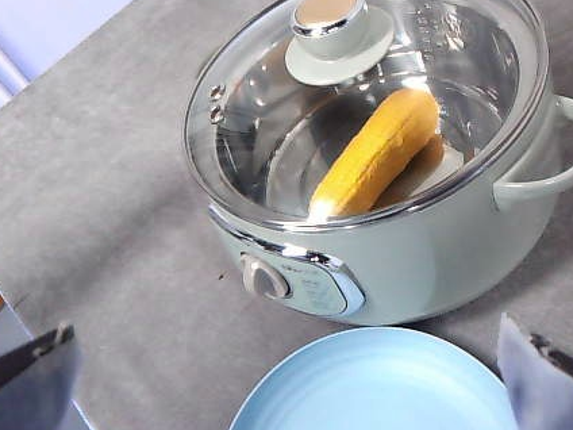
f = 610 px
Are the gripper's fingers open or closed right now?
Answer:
Open
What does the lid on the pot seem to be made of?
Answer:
Glass with a metal rim
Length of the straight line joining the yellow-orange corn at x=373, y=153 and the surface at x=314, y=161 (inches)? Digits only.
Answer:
3.3
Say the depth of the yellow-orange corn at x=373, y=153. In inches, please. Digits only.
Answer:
16.5
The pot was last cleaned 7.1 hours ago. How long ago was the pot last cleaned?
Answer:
7.1 hours ago
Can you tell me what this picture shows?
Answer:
A pale green pot with a clear lid and a control knob sits on a grey surface with a long yellow item that looks like corn inside, next to a light blue plate and between two gripper fingers.
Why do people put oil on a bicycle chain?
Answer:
Oil reduces friction and helps keep the chain from rusting.
